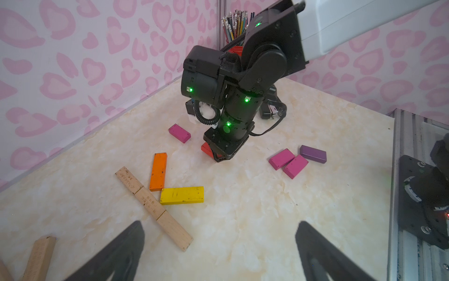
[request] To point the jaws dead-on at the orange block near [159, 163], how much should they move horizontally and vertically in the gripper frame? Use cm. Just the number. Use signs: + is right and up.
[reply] -14.5, -13.2
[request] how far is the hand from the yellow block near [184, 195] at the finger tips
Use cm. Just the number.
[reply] 25.7
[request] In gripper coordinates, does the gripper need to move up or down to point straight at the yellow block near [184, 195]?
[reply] down
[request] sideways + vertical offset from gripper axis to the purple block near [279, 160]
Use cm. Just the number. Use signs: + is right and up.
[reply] 14.7, -12.9
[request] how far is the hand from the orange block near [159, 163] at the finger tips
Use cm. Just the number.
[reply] 32.0
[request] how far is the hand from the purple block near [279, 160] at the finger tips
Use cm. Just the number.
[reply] 32.5
